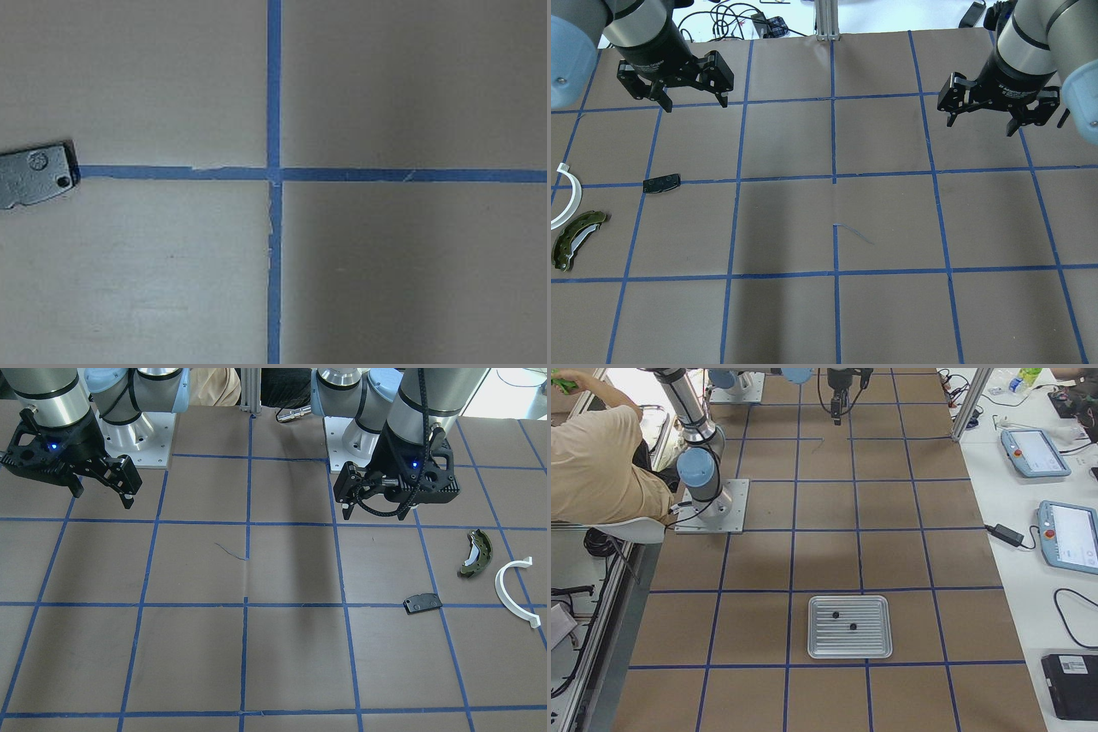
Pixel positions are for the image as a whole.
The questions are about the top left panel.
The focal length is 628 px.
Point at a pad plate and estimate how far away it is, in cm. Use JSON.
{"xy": [14, 176], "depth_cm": 46.1}
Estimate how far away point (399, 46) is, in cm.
46.7
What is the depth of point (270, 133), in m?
0.474
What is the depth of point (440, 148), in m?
0.480
